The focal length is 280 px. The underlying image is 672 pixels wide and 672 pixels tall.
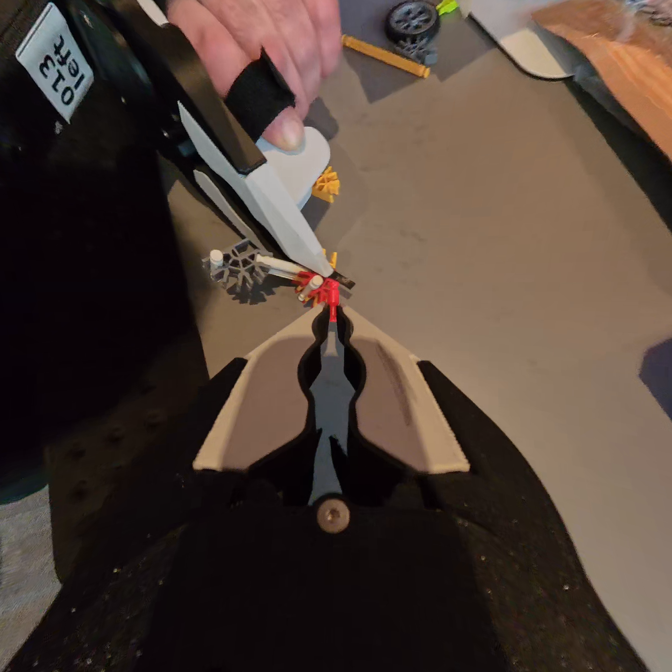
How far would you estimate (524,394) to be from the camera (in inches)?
6.32

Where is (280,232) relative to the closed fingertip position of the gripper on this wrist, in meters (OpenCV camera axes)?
(-0.030, -0.040, -0.003)

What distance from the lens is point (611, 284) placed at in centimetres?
17.0

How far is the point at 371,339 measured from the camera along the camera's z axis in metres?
0.107

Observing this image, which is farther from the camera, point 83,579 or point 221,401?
point 221,401

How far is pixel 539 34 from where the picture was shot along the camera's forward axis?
8.70 inches

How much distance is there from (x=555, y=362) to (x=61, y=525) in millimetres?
288

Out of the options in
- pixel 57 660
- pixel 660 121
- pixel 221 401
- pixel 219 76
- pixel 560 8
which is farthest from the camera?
pixel 560 8

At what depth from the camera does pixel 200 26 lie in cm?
12.3

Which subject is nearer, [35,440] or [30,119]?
[30,119]

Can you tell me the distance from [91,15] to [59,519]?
0.238 m

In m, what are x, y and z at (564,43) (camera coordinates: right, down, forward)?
(0.174, -0.223, 0.215)

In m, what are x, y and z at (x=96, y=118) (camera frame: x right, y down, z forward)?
(-0.194, -0.175, 0.228)

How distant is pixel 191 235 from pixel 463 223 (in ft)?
0.653

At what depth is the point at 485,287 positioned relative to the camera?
0.179 m

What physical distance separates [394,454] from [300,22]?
20.3 cm

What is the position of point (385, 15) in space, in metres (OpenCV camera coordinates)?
(0.044, -0.286, 0.252)

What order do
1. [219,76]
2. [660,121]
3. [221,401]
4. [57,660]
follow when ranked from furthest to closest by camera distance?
[660,121], [219,76], [221,401], [57,660]

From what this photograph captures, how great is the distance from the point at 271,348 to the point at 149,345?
0.117 metres

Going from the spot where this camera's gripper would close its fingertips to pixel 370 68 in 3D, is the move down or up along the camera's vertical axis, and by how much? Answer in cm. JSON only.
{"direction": "up", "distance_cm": 21.1}

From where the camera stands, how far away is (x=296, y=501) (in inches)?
6.26

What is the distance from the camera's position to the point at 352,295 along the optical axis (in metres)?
0.188

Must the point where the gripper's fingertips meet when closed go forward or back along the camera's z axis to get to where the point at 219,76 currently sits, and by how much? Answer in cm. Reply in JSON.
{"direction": "back", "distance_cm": 2.4}

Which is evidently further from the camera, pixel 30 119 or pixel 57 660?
pixel 30 119

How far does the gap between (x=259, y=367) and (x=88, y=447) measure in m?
0.145

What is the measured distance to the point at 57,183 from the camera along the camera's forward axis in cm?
21.5

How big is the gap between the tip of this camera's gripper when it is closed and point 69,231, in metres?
0.206
